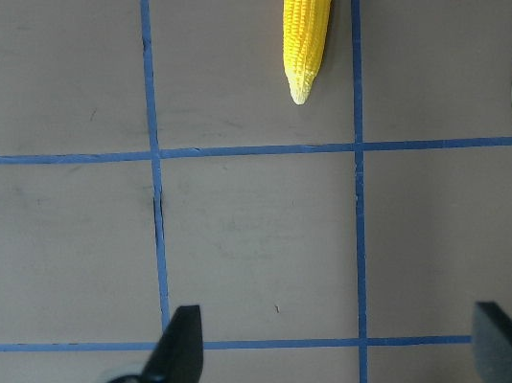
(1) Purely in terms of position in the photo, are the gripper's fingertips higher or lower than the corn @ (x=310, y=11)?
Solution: The gripper's fingertips are lower in the photo.
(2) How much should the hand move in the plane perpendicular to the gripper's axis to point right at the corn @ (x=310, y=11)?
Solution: Roughly 0.001 m to the left and 0.174 m up.
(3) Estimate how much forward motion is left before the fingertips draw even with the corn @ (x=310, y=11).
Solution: Approx. 0.320 m.
